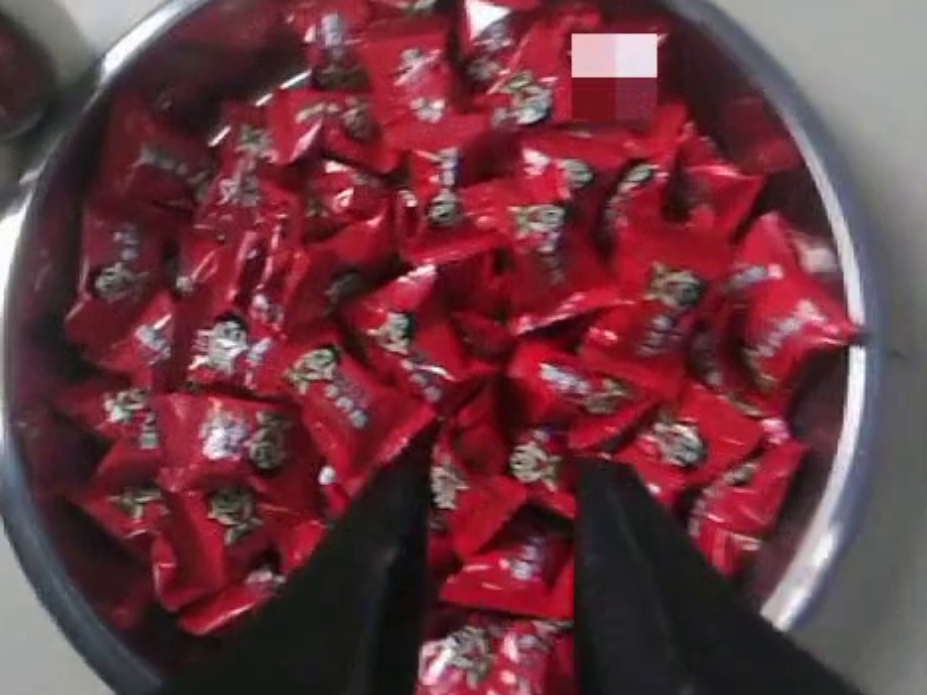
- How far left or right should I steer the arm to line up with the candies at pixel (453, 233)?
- 1.2 cm to the left
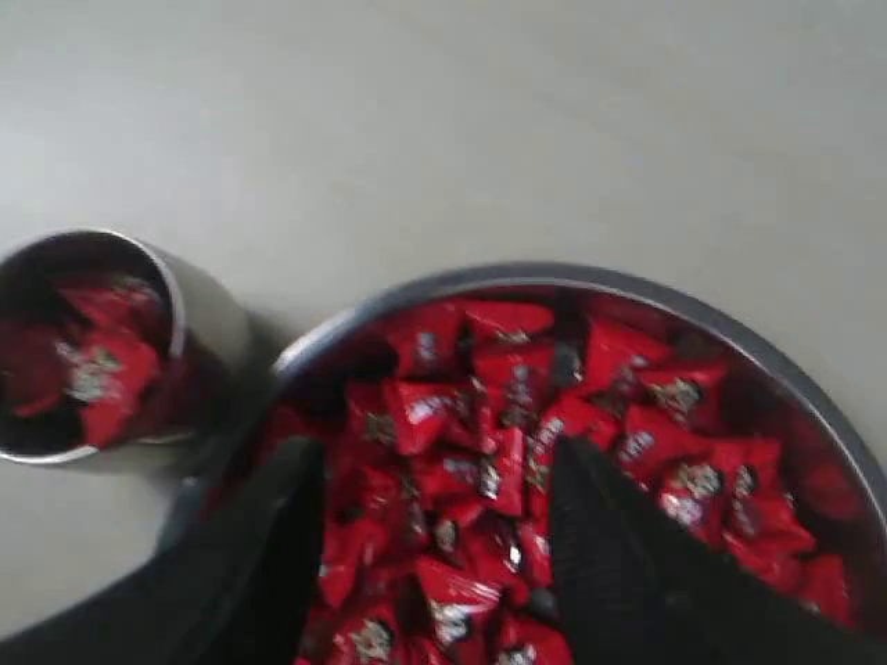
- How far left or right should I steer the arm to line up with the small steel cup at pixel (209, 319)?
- 6.8 cm to the left
